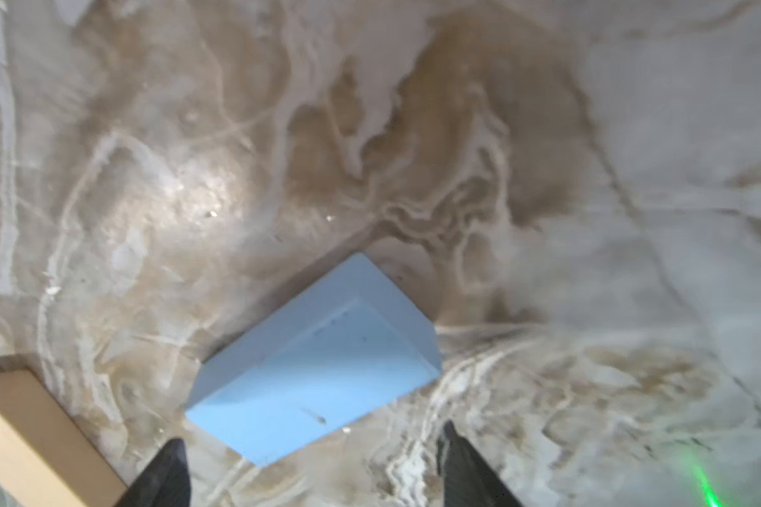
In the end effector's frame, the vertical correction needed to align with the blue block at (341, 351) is 2.3 cm up.
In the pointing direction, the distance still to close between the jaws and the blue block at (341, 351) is 0.7 cm.
